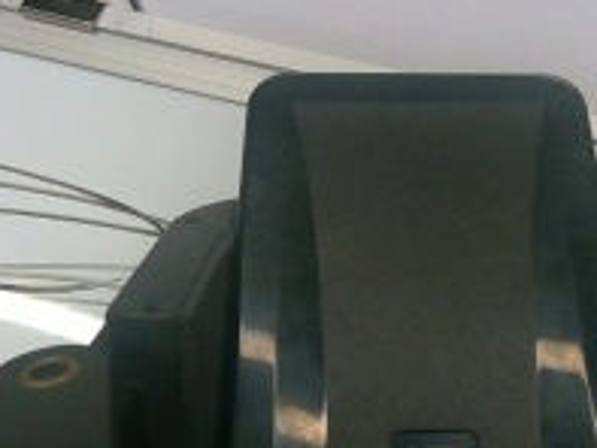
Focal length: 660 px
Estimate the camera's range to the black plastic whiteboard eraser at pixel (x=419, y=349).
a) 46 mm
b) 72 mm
b

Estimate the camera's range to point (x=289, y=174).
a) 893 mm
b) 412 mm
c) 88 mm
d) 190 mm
c

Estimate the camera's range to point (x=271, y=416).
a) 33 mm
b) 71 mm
b

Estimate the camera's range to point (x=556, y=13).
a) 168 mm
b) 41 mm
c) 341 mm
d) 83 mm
a

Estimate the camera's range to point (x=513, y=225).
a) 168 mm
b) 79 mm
b

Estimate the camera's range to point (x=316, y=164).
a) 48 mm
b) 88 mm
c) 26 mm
b

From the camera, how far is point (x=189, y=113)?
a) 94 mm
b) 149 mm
b

